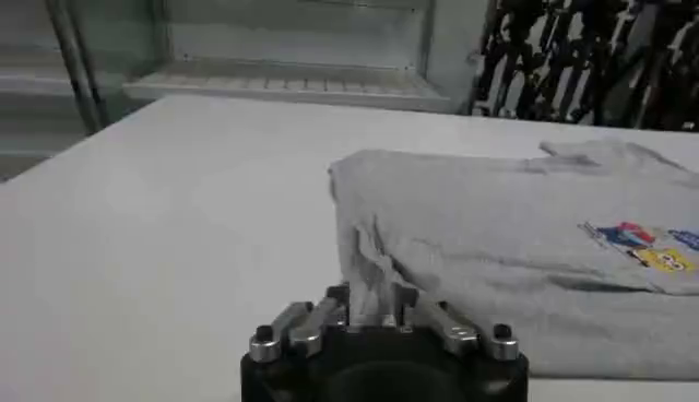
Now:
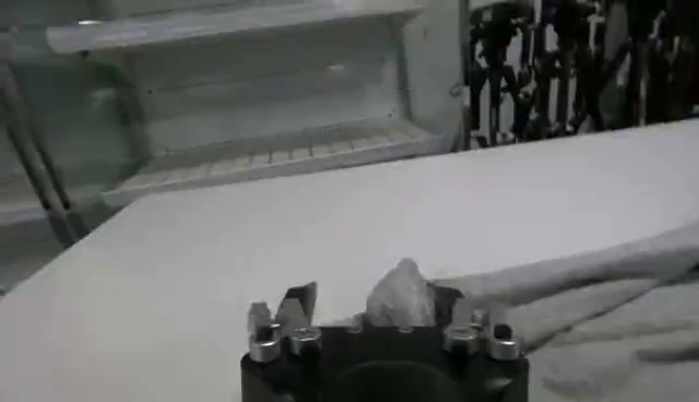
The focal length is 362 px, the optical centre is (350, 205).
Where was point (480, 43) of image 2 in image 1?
[507, 15]
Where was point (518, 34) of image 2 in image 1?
[545, 15]
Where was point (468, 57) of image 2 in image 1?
[491, 27]
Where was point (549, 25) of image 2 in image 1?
[578, 13]
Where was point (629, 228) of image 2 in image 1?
[564, 199]
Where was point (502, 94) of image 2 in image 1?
[515, 71]
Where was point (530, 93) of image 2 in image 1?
[541, 76]
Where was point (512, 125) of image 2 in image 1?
[517, 103]
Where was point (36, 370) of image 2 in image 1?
[109, 202]
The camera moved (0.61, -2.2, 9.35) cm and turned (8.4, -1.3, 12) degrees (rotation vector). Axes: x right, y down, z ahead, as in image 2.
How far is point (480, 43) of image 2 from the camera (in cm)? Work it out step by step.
Same point in image 1: (507, 15)
Lens distortion: small
Corrected for the turn = (507, 15) rotated by (-8.4, 1.3, -12) degrees = (471, 50)
Disparity in x = 471 - 480 = -9 px, too small to triangulate
Estimated depth ≈ 113.1 cm
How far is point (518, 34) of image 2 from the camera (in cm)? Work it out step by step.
Same point in image 1: (545, 15)
Lens distortion: small
Corrected for the turn = (545, 15) rotated by (-8.4, 1.3, -12) degrees = (506, 42)
Disparity in x = 506 - 518 = -12 px
Pixels from centre = 506 - 350 = 156 px
Depth = (focal length · move right - pixels from centre · move ahead) / disparity = (362 · 0.61 - 156 · 9.35) / (-12) = (220.82 - 1458.6) / (-12) = -1237.78 / (-12) = 103.1 cm
